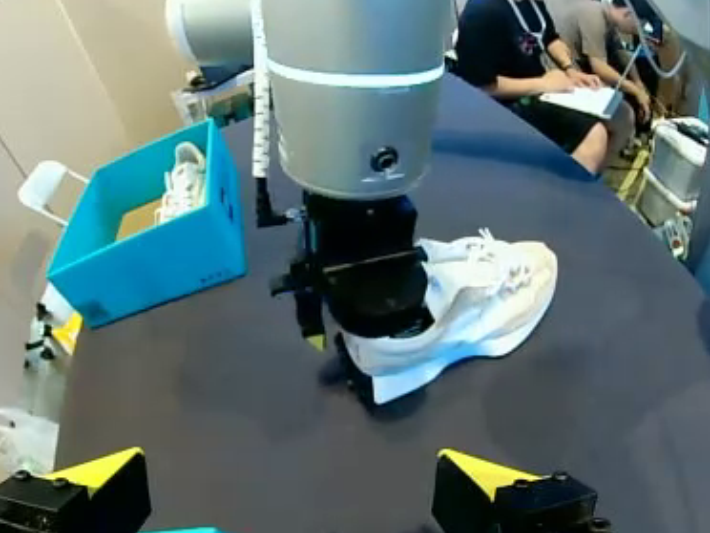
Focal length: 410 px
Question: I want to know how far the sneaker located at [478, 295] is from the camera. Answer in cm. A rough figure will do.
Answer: Looks like 38 centimetres.

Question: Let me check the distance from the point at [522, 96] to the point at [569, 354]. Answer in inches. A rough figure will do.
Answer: About 47 inches.

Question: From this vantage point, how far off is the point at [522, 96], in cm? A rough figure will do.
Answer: Depth: 130 centimetres.

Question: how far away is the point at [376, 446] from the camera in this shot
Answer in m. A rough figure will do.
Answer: 0.39 metres from the camera.

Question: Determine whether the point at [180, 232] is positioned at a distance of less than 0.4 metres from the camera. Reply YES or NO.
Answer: NO

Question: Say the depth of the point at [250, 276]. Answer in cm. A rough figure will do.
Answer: Roughly 61 centimetres from the viewpoint.

